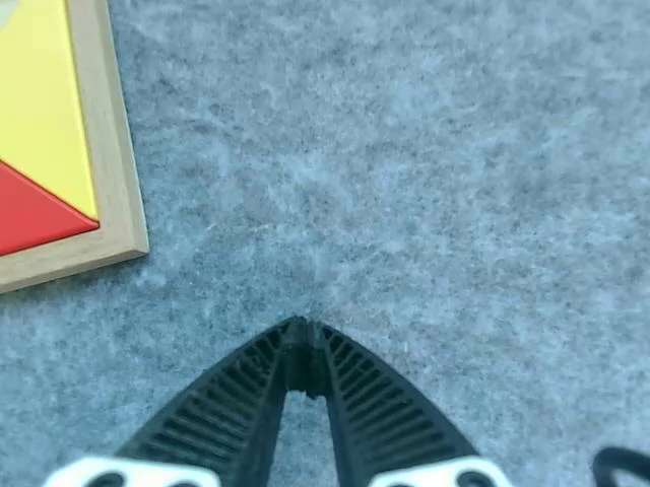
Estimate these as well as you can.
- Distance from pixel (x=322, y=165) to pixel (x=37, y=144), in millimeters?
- Approx. 91mm
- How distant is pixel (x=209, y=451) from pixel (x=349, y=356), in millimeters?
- Approx. 39mm
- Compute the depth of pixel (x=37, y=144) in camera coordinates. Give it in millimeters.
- Approx. 146mm
